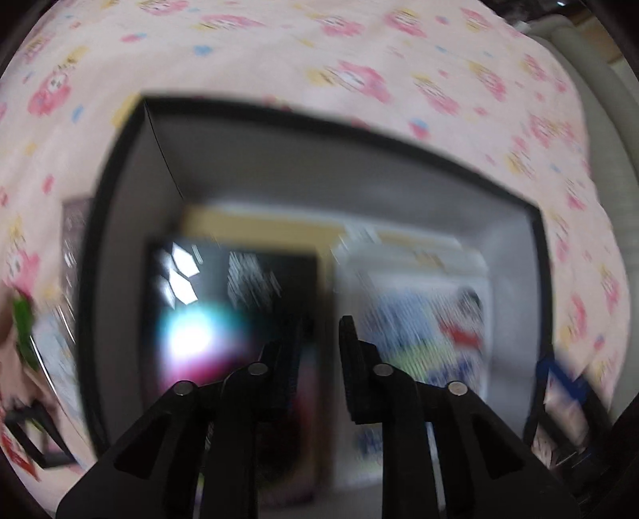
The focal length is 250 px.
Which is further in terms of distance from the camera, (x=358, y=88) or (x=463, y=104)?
(x=463, y=104)

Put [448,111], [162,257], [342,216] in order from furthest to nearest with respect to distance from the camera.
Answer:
[448,111] → [342,216] → [162,257]

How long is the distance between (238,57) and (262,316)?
0.24 m

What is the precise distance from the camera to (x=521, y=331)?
16.4 cm

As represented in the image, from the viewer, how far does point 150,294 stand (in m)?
0.11

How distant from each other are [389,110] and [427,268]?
0.18 metres

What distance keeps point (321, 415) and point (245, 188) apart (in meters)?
0.15

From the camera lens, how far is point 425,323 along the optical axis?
0.17m

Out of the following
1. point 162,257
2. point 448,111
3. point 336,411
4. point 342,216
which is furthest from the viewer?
point 448,111

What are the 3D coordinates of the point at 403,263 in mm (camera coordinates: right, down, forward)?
(65, 2, 178)

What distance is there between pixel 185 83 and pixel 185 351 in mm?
215

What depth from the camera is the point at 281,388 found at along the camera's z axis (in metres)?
0.07

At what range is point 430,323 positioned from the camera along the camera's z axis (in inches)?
6.64

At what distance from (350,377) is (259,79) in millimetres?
240

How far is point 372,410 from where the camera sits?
0.06 m

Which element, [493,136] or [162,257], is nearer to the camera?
[162,257]

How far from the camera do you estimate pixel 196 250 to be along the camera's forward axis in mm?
127

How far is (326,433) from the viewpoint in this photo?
13.2 cm

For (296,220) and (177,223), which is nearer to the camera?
(177,223)

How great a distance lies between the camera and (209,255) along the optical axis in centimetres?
12.9

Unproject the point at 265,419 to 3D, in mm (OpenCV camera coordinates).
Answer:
(-16, 49, 63)

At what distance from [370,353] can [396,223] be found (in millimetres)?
122

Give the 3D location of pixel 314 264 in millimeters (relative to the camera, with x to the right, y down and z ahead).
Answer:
(-2, 2, 145)
